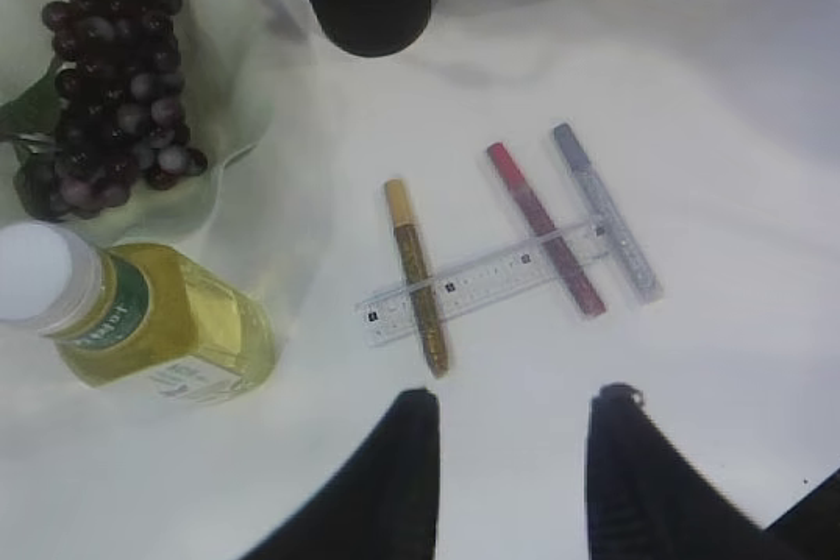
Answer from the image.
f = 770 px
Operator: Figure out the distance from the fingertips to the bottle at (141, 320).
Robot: Around 259 mm, I'd say.
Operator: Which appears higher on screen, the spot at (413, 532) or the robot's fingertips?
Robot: In the frame, the robot's fingertips appear higher than the spot at (413, 532).
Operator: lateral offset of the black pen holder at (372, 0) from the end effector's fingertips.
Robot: Just about 83 mm to the left.
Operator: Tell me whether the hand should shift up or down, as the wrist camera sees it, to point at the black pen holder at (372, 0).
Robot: Up, toward the black pen holder at (372, 0).
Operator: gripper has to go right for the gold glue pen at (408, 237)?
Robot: No.
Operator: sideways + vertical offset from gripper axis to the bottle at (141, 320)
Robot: The alignment correction needed for the bottle at (141, 320) in the tool frame is 156 mm to the left and 77 mm down.
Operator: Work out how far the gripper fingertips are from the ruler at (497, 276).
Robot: 361 mm away.
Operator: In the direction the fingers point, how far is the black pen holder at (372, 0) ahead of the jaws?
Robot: Something like 387 mm.
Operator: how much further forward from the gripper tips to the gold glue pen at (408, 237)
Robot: Looks like 349 mm.
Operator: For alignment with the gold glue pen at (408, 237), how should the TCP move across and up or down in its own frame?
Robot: You'd move 63 mm to the left and 99 mm down.
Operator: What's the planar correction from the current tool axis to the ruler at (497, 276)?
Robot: The sideways and vertical offset from the gripper's axis to the ruler at (497, 276) is 7 mm to the left and 122 mm down.
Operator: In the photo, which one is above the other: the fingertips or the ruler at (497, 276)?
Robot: In the photo, the ruler at (497, 276) is above the fingertips.
